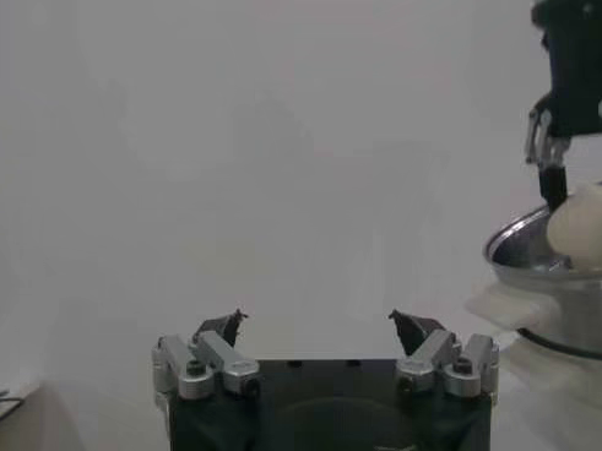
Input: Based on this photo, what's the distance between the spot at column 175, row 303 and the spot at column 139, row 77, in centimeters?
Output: 36.7 cm
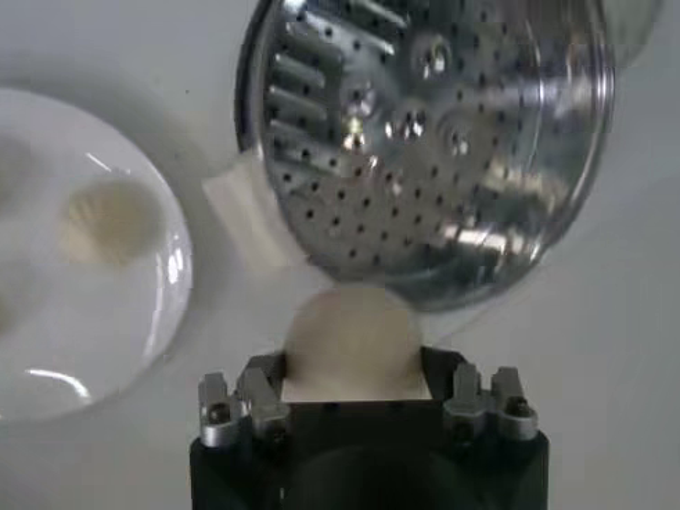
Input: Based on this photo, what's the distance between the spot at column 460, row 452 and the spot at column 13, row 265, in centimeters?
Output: 47.2 cm
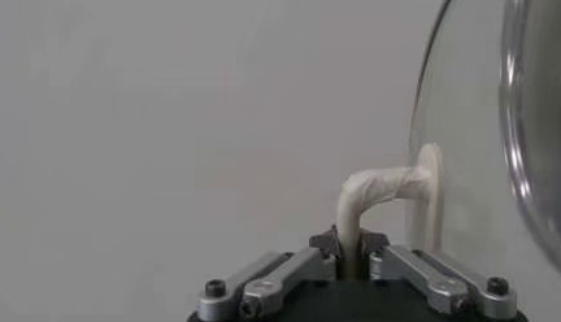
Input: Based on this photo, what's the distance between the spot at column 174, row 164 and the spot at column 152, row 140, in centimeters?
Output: 4.1 cm
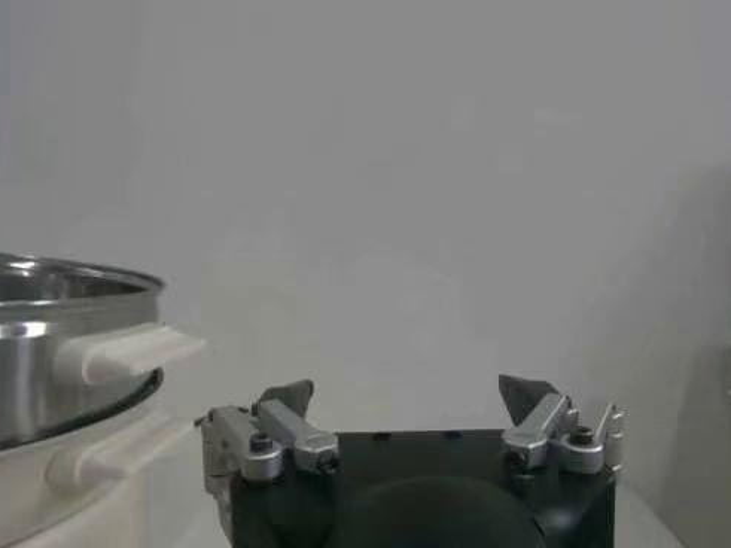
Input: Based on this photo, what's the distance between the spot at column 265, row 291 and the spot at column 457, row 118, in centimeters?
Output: 33.7 cm
